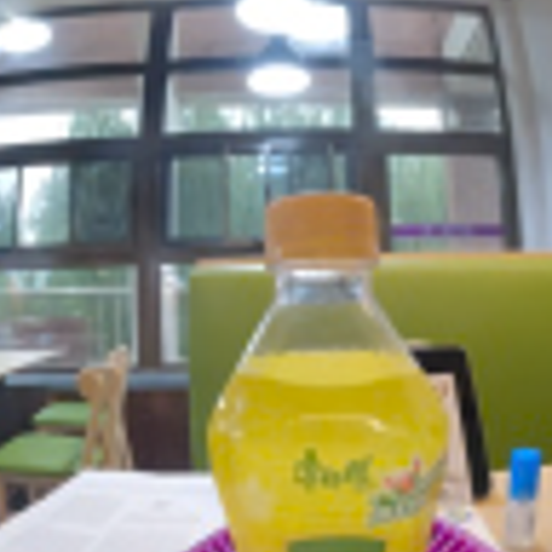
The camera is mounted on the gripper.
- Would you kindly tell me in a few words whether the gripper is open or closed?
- Not fully closed; its fingers are apart
- Say the depth of the spot at x=94, y=416. Report lengths in meters. A rough figure will do.
- Approx. 1.6 meters.
- Find the depth of the spot at x=520, y=416. Report lengths in meters. A rough figure will do.
- Approx. 1.0 meters.
- I want to know how far the white paper sheet seen at x=100, y=531 is from the spot at x=25, y=324. Report lengths in meters. A rough figure will do.
- Approx. 2.9 meters.
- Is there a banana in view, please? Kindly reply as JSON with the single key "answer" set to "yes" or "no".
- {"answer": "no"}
- When you look at this photo, can you tell me which of the two, the spot at x=434, y=227 or the white paper sheet seen at x=100, y=531, is positioned farther away from the camera that took it?
- The spot at x=434, y=227.
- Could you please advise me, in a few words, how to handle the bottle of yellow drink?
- Keep it upright and don't squeeze hard
